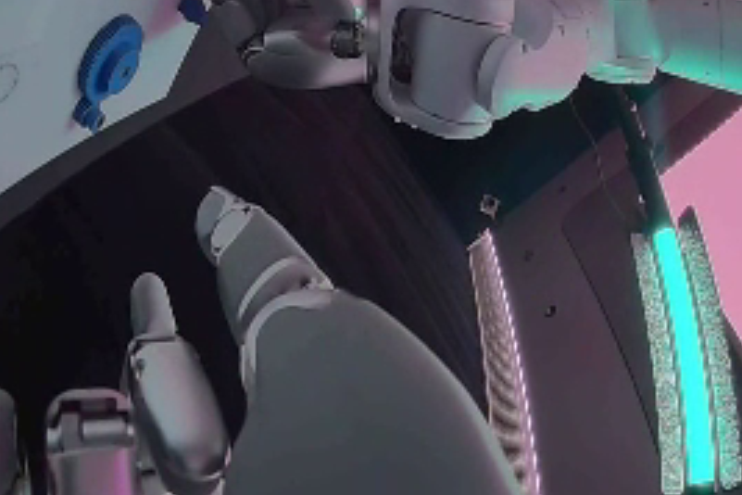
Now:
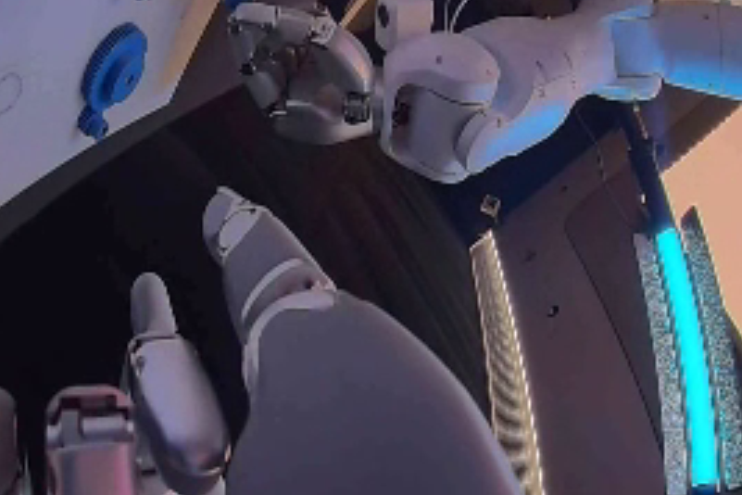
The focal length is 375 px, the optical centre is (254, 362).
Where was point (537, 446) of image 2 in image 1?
[534, 449]
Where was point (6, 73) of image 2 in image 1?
[3, 62]
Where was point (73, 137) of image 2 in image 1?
[69, 128]
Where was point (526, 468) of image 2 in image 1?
[524, 472]
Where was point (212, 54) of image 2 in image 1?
[210, 47]
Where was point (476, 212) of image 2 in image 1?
[475, 212]
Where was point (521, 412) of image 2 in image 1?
[518, 414]
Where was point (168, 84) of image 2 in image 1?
[165, 77]
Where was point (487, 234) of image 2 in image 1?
[485, 234]
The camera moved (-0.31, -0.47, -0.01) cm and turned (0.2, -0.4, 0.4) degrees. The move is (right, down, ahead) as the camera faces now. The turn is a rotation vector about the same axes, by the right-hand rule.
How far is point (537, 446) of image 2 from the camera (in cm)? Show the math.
Match in image 1: (534, 449)
Lens distortion: too large to triangulate
Depth ≈ 131.8 cm
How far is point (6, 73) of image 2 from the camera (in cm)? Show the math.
Match in image 1: (3, 62)
Lens distortion: too large to triangulate
Depth ≈ 15.9 cm
